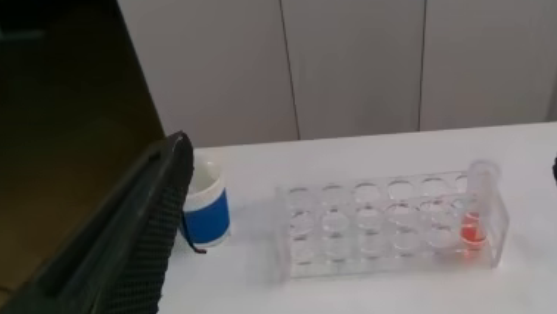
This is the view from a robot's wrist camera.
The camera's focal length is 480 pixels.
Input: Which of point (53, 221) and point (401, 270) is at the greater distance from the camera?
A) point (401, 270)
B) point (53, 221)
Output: B)
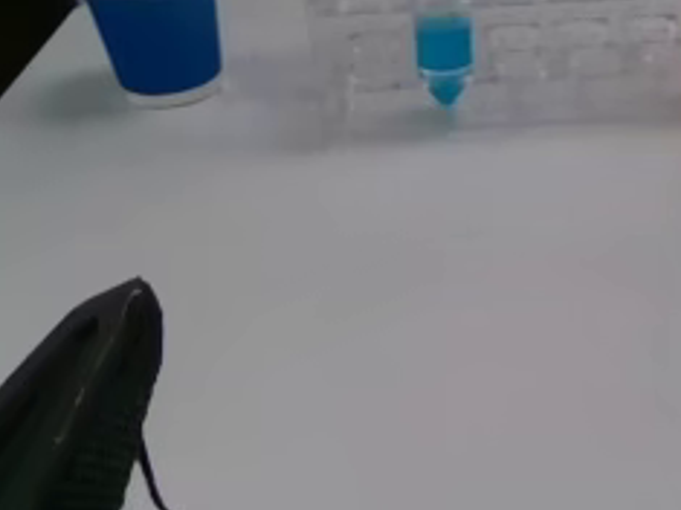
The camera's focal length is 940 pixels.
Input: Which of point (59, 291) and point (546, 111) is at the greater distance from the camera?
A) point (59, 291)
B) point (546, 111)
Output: B)
